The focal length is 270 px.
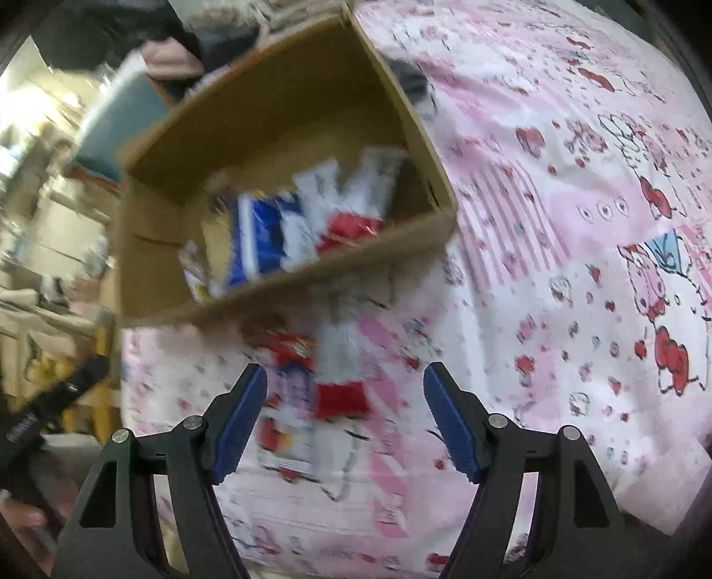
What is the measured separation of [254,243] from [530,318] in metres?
0.212

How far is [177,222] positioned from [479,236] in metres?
0.327

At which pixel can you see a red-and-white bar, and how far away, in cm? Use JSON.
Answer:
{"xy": [340, 379], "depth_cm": 20.0}

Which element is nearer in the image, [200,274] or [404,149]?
[404,149]

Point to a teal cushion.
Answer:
[119, 120]

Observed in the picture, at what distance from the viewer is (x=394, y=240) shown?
0.432ft

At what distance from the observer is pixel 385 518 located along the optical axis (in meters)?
0.148

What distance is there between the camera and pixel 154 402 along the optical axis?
27.6 centimetres

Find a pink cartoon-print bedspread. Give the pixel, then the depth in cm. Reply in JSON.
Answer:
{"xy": [556, 232], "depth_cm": 15.4}

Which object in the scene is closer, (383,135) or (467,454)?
(467,454)

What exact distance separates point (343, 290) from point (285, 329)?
0.060 metres

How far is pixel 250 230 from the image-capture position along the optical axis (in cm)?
21.3

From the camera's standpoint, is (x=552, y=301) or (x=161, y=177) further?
(x=161, y=177)

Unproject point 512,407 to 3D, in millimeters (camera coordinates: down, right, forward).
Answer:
(74, 111, 147)

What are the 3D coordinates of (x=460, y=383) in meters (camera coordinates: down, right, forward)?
(0.058, 0.077, 0.165)

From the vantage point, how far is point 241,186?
0.265 m

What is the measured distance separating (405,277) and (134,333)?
1.322 feet

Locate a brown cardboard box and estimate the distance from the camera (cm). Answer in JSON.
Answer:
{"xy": [147, 249], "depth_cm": 23.8}

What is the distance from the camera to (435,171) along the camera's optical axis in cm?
11.7

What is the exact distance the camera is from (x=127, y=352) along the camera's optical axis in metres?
0.330

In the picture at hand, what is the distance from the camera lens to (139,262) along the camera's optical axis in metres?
0.225
